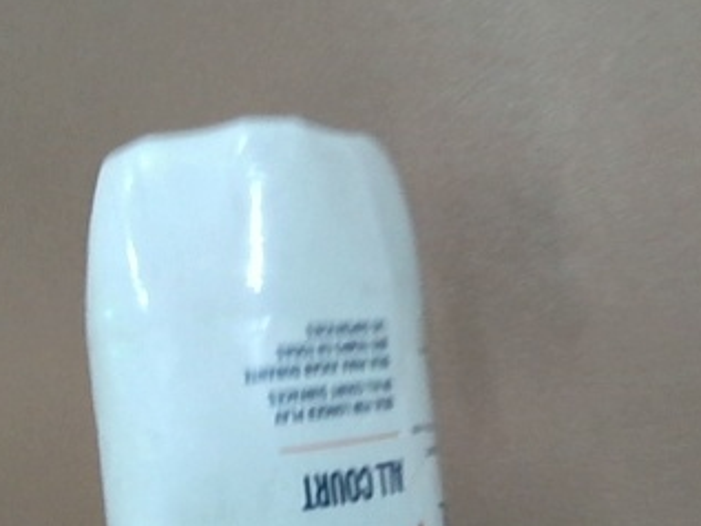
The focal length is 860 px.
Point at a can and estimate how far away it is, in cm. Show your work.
Location: (264, 440)
Edges: (104, 504), (438, 469)
Span in the image = sqrt((438 - 104)^2 + (504 - 469)^2) = 336 px
True span ≈ 6.7 cm
Distance from the camera = focal length * true span / span in the image = 860 * 6.7 / 336 = 17.1 cm
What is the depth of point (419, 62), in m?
0.23
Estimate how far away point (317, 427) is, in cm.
15.7
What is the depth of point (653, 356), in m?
0.21
